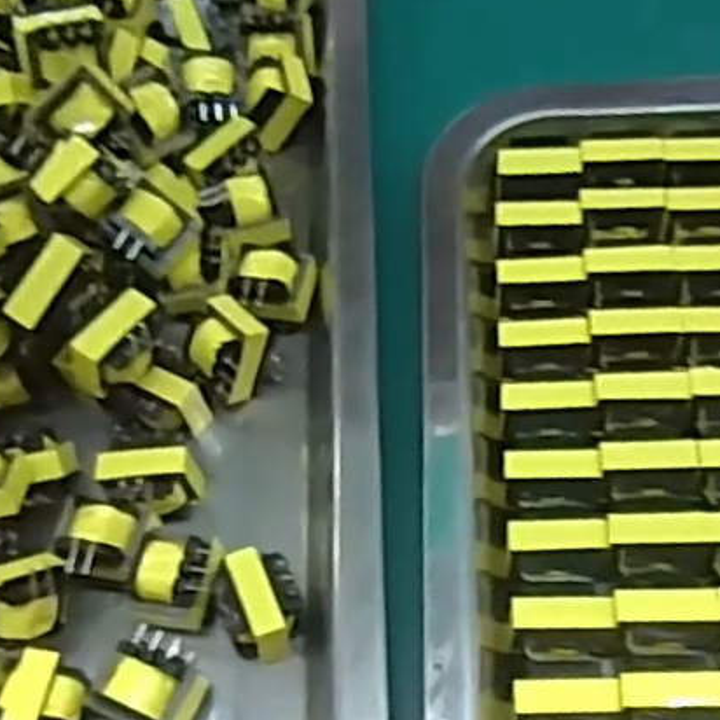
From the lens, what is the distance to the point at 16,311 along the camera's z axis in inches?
10.98

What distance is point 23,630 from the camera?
26.0 centimetres

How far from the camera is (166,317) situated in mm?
327

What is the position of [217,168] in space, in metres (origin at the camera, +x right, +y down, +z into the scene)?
(-0.043, -0.058, 0.342)

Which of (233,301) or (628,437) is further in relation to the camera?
(233,301)

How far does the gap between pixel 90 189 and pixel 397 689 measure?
0.510ft

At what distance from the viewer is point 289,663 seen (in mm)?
268

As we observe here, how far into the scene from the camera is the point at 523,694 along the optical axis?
0.236m

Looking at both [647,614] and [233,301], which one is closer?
[647,614]

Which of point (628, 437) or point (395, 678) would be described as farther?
point (628, 437)

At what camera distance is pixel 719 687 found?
0.758 feet

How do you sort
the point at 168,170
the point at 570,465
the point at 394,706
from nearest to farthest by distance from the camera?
the point at 394,706 < the point at 570,465 < the point at 168,170

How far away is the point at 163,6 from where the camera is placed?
37.4 cm

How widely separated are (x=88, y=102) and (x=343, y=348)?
0.099 metres

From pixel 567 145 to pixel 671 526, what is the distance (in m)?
0.126

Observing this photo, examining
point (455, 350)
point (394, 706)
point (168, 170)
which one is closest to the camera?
point (394, 706)

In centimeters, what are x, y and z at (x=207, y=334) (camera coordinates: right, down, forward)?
(-4.2, -0.6, 30.1)

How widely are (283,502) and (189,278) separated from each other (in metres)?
0.075

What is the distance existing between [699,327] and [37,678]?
19.2 cm

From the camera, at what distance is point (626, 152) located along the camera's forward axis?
1.055 feet

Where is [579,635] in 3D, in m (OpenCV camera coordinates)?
(0.052, 0.065, 0.245)

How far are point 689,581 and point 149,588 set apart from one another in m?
0.133

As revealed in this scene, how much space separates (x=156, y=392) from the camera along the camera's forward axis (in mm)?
297
